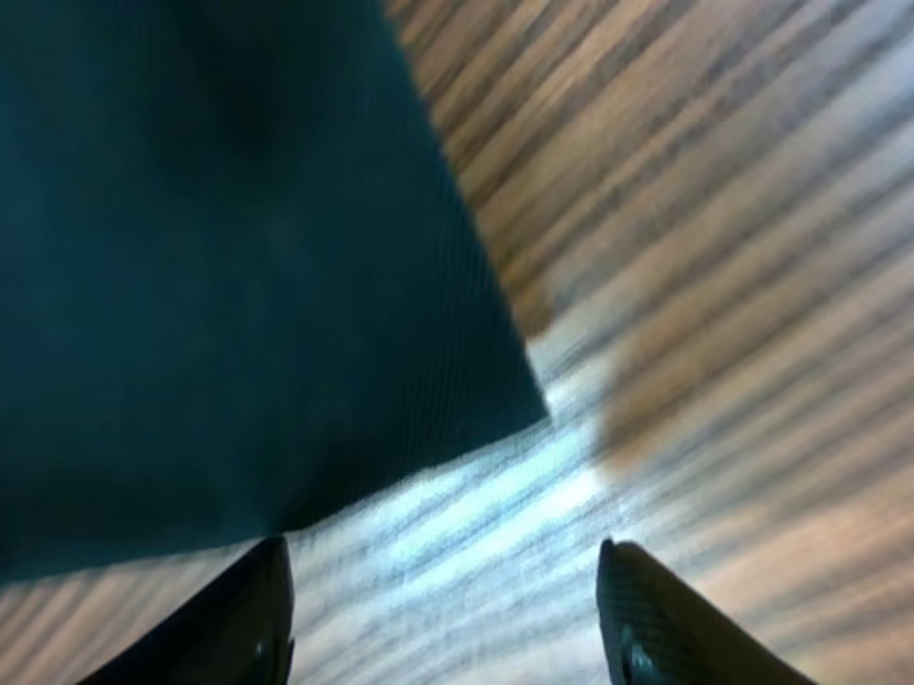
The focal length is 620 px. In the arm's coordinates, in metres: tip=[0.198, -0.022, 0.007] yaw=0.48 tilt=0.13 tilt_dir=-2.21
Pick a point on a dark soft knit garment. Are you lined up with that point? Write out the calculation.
Dark soft knit garment: pixel (187, 335)
Where the gripper would land: (470, 489)
Gap right in the picture ≈ -0.048 m
Gap up in the picture ≈ 0.029 m
Picture right, in the arm's axes = (cos(yaw), sin(yaw)) = (cos(0.48), sin(0.48)) = (0.887, 0.462)
Picture up, in the arm's axes = (-sin(yaw), cos(yaw)) = (-0.462, 0.887)
Move = gap right * picture right + gap up * picture up = -0.048 * (0.887, 0.462) + 0.029 * (-0.462, 0.887) = (-0.056, 0.004) m
New position = tip + move = (0.198, -0.022) + (-0.056, 0.004) = (0.142, -0.018) m
Distance to move = sqrt((-0.056)^2 + 0.004^2) = 0.056 m
Lined up (within 0.02 m)? 0.056 >= 0.02, so no
